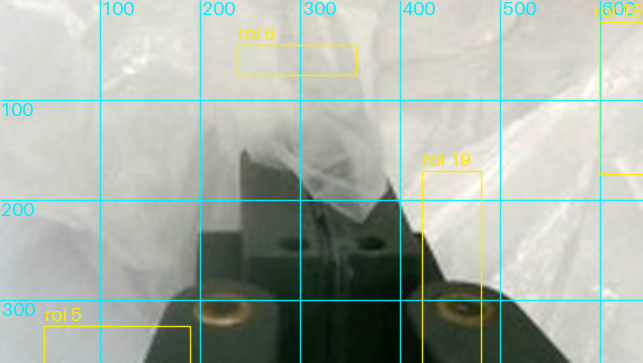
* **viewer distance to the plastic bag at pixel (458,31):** 14.6 cm
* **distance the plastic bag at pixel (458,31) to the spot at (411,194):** 3.5 cm
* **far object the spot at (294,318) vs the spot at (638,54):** The spot at (638,54)
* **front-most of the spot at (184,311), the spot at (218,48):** The spot at (184,311)
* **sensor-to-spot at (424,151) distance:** 13.9 cm
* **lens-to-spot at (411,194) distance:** 13.7 cm
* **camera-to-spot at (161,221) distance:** 11.4 cm
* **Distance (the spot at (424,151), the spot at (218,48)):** 4.6 cm
